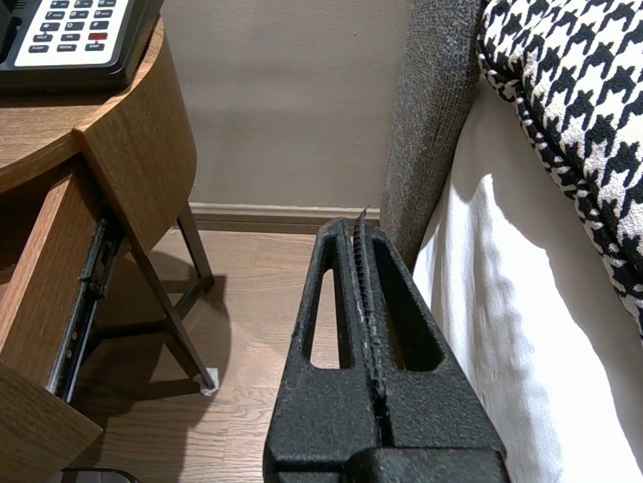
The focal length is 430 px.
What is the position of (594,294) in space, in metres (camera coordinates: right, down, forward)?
(0.151, 0.030, 0.242)

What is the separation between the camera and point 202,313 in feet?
3.029

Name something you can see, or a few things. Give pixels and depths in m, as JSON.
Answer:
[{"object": "open drawer", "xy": [41, 282], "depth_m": 0.296}, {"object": "bed", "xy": [510, 322], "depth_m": 0.288}]

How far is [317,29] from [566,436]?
25.05 inches

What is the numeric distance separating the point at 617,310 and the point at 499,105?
19.5 centimetres

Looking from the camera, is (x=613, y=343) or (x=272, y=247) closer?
(x=613, y=343)

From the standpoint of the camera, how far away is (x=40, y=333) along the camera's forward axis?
0.951 ft

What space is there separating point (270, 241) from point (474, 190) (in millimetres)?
717

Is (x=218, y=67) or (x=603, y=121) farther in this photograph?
(x=218, y=67)

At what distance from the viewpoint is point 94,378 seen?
0.835m

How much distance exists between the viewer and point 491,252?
324mm

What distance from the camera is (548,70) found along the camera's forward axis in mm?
262

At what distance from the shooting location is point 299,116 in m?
0.805

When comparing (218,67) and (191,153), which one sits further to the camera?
(218,67)

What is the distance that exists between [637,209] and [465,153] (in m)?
0.227

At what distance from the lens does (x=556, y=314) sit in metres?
0.258

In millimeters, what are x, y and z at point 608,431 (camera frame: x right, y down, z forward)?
(140, 93, 213)

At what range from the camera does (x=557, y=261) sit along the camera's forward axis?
27.0 cm
